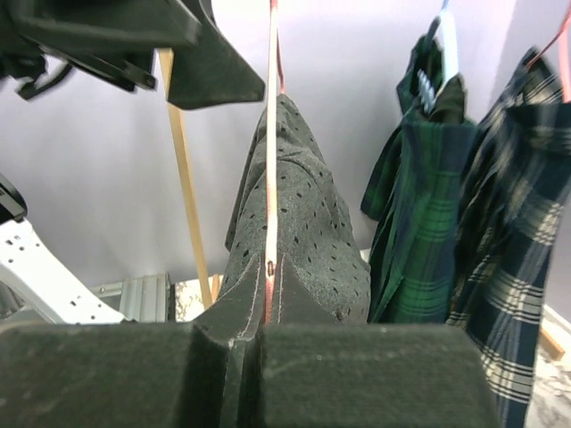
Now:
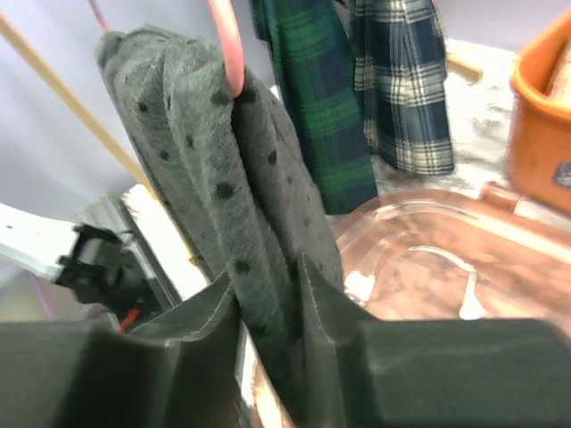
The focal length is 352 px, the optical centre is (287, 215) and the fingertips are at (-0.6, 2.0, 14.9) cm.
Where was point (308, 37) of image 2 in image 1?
[423, 300]
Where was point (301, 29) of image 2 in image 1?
[421, 293]
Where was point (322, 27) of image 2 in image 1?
[439, 295]
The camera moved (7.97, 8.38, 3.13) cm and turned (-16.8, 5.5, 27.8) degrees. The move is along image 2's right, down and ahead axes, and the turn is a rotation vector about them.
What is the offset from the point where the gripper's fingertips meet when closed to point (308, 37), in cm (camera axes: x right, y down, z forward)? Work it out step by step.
In image 1: (423, 300)
Lens distortion: small
With the camera's turn undone = (423, 300) rotated by (16.8, -5.5, -27.8) degrees = (385, 136)
Parallax in y = 136 - 37 = 99 px
Pixels from centre = 136 - 215 = -79 px
Depth = (focal length × move down - pixels from centre × move ahead) / parallax = (352 × 8.38 - (-79) × 3.13) / 99 = (2949.76 - (-247.27)) / 99 = 3197.03 / 99 = 32.3 cm
Right of the camera ≈ 1.9 cm
Down from the camera ≈ -16.5 cm
Offset = (right, down, depth) - fingertips = (1.9, -16.5, 32.3) - (-0.6, 2.0, 14.9) = (2.5, -18.5, 17.4) cm
Would the fingertips close on that exact spot? no
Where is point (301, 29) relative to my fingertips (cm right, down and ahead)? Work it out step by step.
In image 1: (421, 293)
Lens distortion: small
With the camera's turn undone = (421, 293) rotated by (16.8, -5.5, -27.8) degrees = (381, 130)
Parallax in y = 130 - 29 = 101 px
Pixels from centre = 130 - 215 = -85 px
Depth = (focal length × move down - pixels from centre × move ahead) / parallax = (352 × 8.38 - (-85) × 3.13) / 101 = (2949.76 - (-266.05)) / 101 = 3215.81 / 101 = 31.8 cm
Right of the camera ≈ 1.2 cm
Down from the camera ≈ -17.0 cm
Offset = (right, down, depth) - fingertips = (1.2, -17.0, 31.8) - (-0.6, 2.0, 14.9) = (1.8, -19.0, 16.9) cm
Would the fingertips close on that exact spot? no
